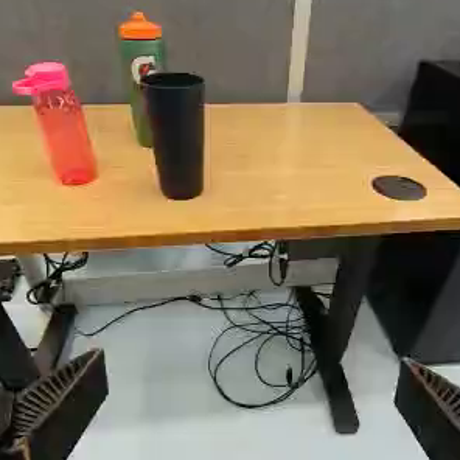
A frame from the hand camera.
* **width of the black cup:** 2.8 inches
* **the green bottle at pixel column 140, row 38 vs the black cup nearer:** the black cup
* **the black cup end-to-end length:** 7.2 inches
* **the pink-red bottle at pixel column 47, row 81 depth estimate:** 20.7 inches
